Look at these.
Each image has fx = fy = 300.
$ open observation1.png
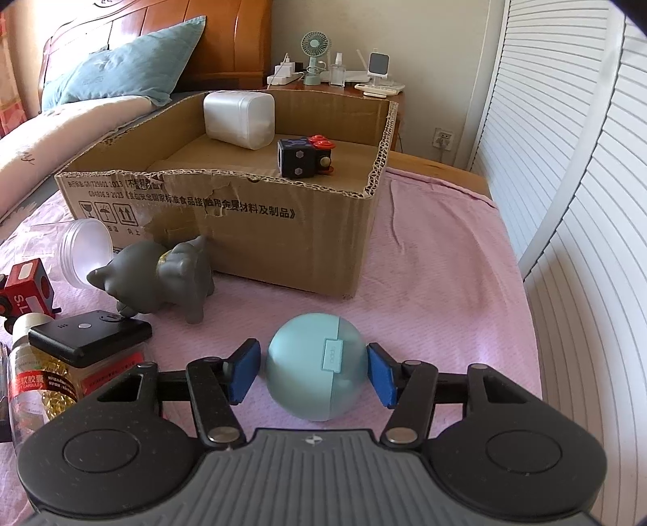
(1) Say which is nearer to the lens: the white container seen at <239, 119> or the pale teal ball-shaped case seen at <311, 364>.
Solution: the pale teal ball-shaped case
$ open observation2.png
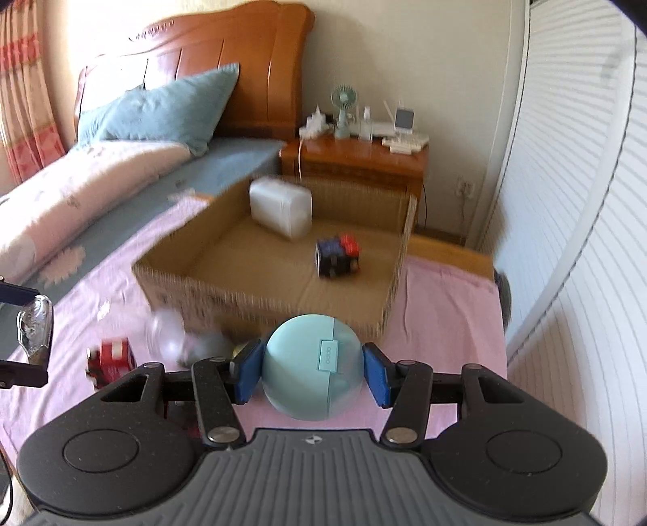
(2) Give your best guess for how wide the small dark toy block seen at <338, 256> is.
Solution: 1.9 in
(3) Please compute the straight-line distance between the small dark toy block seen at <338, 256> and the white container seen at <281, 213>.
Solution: 4.4 in
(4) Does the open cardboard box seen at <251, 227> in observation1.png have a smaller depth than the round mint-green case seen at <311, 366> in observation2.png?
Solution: no
